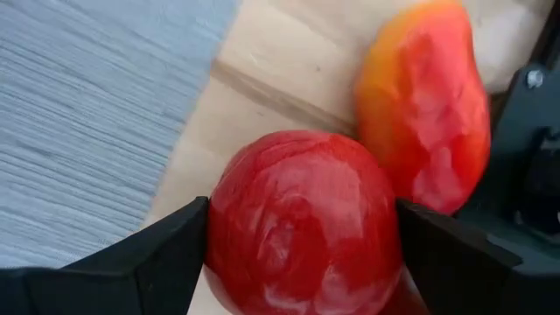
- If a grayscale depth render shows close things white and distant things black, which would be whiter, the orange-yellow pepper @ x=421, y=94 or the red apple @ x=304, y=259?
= the red apple
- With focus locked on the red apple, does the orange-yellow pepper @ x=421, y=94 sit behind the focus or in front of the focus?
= behind the focus
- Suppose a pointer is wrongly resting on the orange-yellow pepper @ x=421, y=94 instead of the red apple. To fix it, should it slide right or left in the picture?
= left
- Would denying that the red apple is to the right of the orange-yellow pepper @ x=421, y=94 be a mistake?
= no
